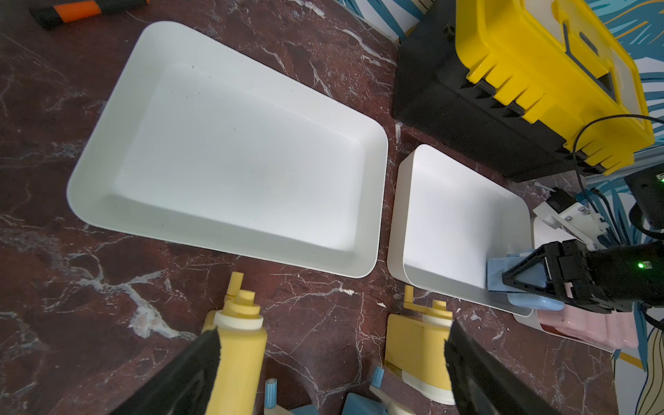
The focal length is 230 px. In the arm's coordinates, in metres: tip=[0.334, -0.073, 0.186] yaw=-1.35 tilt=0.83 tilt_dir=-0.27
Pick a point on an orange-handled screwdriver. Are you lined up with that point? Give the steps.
Orange-handled screwdriver: pixel (63, 13)
Spot straight below the gripper: (256, 296)
Error right in the picture ≈ -0.187 m
Error up in the picture ≈ 0.234 m
Picture right, in the arm's axes = (cos(yaw), sin(yaw)) = (cos(-1.35), sin(-1.35)) = (0.219, -0.976)
Picture up, in the arm's axes = (-sin(yaw), cos(yaw)) = (0.976, 0.219)
Move = error right · picture right + error up · picture up = -0.187 · (0.219, -0.976) + 0.234 · (0.976, 0.219) = (0.187, 0.234) m
Goal = tip + move = (0.334, -0.073) + (0.187, 0.234) = (0.521, 0.161) m
Length of the move = √(0.187² + 0.234²) = 0.300 m
Lined up (within 0.02 m)? 0.300 ≥ 0.02, so no
